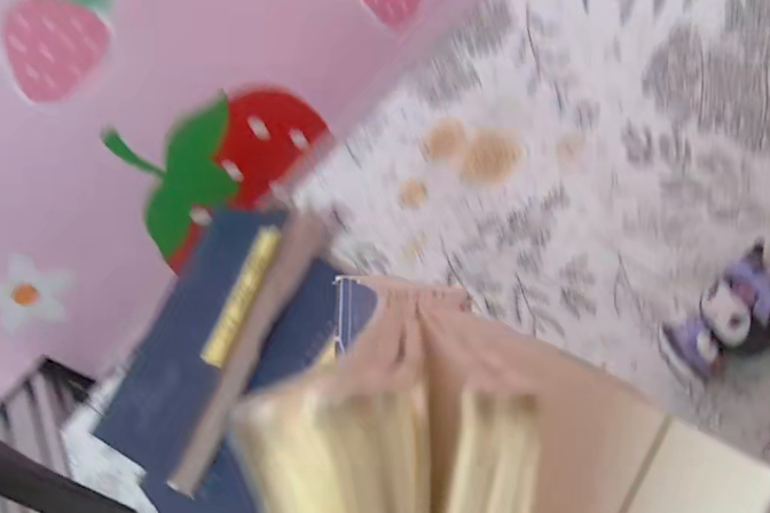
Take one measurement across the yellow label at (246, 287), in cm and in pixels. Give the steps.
True span ≈ 9.3 cm
Opposite edges: (210, 364), (274, 228)
Span in pixels = sqrt((274 - 210)^2 + (364 - 228)^2) = 150 px
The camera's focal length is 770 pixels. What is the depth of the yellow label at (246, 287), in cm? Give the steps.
Depth = focal length * true span / span in pixels = 770 * 9.3 / 150 = 47.7 cm
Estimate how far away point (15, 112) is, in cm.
50.0
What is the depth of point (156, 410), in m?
0.512
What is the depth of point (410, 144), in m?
0.519
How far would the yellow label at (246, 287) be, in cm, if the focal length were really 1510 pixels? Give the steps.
Depth = focal length * true span / span in pixels = 1510 * 9.3 / 150 = 93.6 cm
